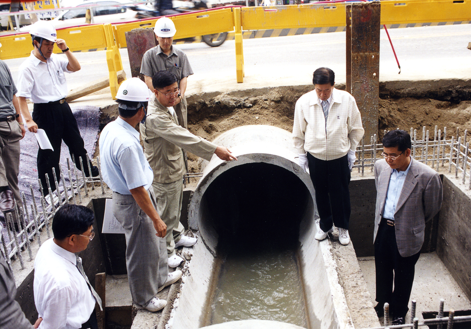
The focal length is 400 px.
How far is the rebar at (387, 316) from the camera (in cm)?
232.0
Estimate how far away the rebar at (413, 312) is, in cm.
229.9
